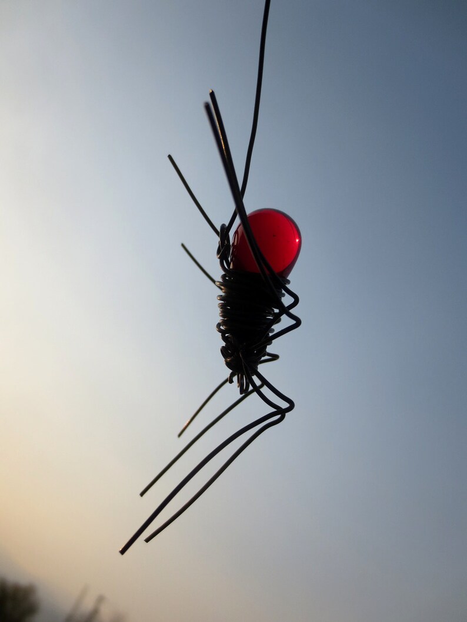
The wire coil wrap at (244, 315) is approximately 1.3 cm in width.
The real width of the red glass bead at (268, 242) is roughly 1.7 cm.
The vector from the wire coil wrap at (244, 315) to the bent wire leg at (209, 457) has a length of 3.0 cm.
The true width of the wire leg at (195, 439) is 0.1 cm.
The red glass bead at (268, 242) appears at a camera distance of 10.5 cm.
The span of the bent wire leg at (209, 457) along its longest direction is 4.4 cm.
